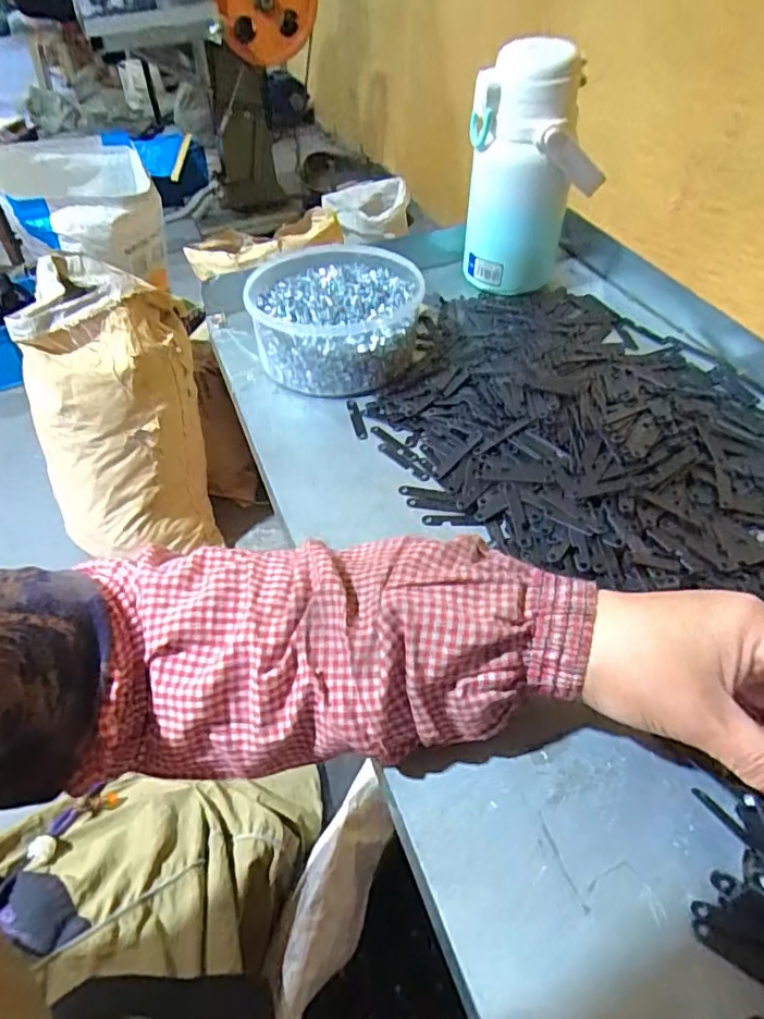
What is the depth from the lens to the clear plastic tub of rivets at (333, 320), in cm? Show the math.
Edges: (242, 297), (424, 297)
Real span across the view ≈ 16.3 cm
Span in pixels = 424 - 242 = 182 px
Focal length ≈ 630 px
Depth = focal length · real span / span in pixels = 630 · 16.3 / 182 = 56.4 cm
